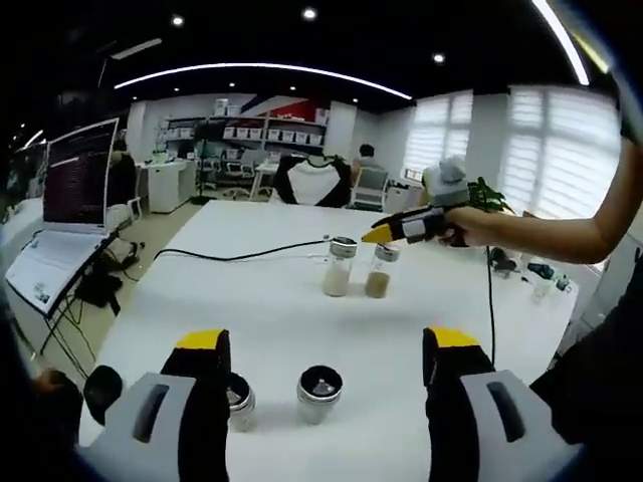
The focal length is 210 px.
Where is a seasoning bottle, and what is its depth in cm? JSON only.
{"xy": [343, 246], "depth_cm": 41.5}
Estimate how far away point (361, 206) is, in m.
2.90
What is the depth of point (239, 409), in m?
0.13
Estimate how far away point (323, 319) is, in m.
0.38
